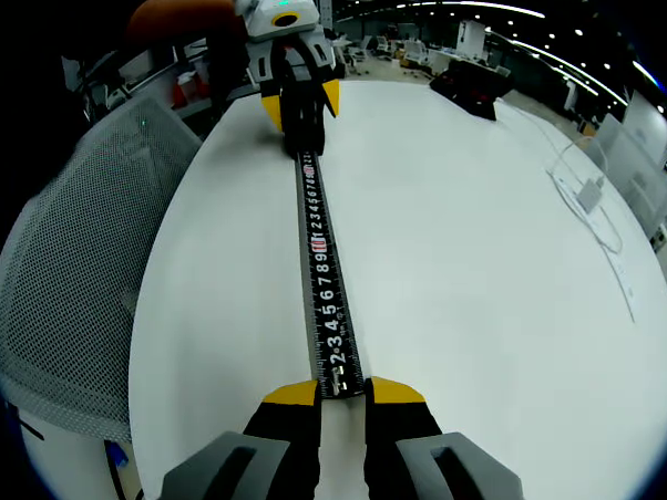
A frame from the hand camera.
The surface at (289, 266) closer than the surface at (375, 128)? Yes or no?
yes
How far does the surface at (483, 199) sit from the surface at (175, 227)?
Approximately 32.6 centimetres.
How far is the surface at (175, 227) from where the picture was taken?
I'd estimate 20.7 centimetres.
